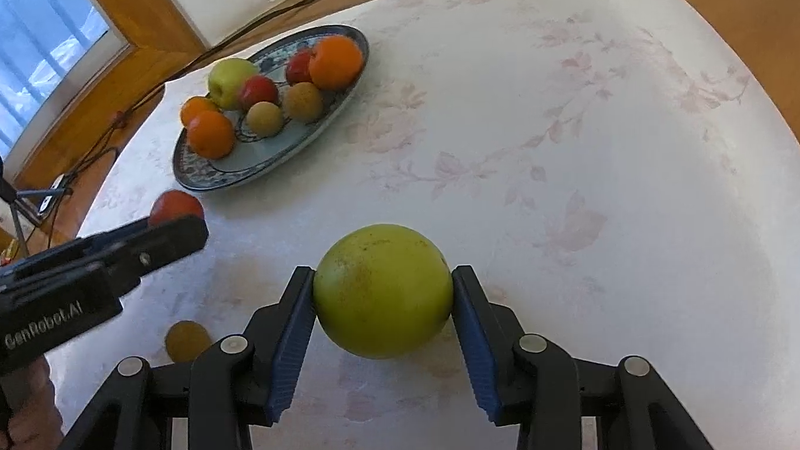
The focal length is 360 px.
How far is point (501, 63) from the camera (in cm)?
20.4
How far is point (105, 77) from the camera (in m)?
0.448
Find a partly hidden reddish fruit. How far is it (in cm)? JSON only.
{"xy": [171, 205], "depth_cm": 16.0}
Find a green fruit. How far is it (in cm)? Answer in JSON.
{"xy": [383, 292], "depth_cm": 9.8}
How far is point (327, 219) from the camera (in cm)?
18.2
